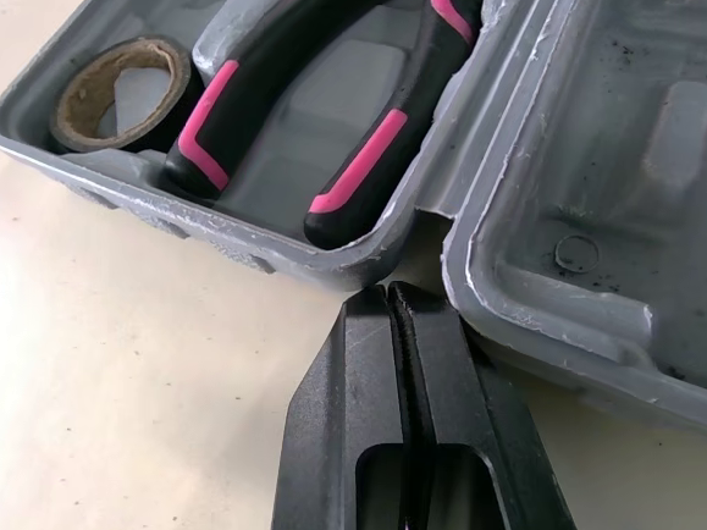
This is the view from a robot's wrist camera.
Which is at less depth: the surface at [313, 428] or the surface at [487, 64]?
The surface at [313, 428]
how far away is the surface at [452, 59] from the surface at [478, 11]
Approx. 0.016 metres
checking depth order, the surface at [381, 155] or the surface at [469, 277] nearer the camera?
The surface at [469, 277]
